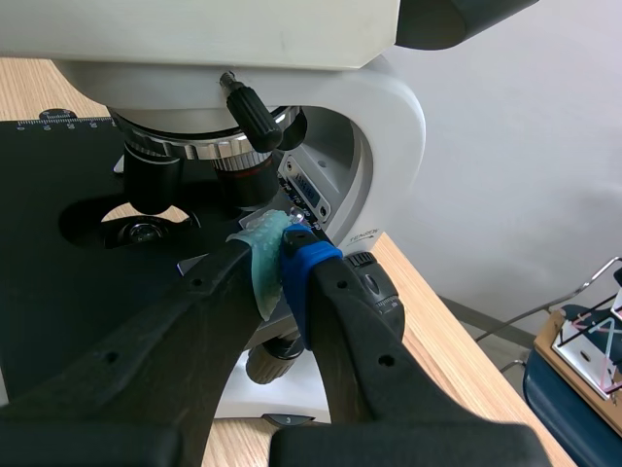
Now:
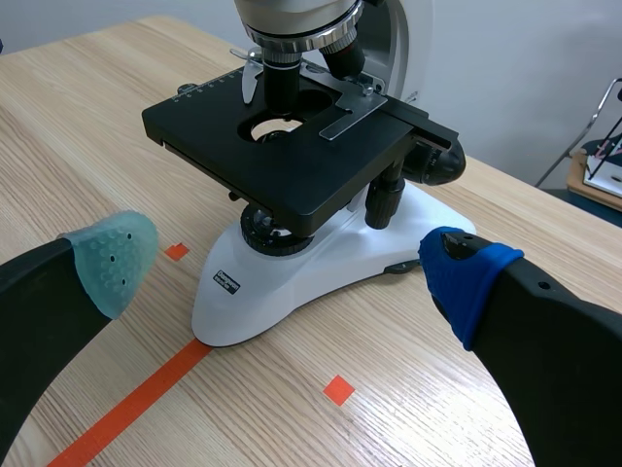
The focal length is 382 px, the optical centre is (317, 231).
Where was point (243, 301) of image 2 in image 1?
hidden
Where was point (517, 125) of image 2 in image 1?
[510, 257]
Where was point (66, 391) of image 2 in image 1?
out of view
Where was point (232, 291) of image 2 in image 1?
hidden
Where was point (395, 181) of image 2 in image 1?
[290, 342]
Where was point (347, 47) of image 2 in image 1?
[250, 169]
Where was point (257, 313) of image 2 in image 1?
hidden
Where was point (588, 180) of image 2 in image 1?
[557, 347]
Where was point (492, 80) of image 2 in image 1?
[502, 205]
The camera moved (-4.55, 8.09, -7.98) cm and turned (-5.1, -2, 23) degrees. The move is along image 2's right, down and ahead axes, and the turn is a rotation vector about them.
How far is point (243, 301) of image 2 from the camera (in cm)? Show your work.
In image 1: hidden, so can't triangulate
Depth by eye ≈ 30.8 cm
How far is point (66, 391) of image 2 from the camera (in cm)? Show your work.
In image 1: out of view, so can't triangulate
Depth by eye ≈ 30.1 cm
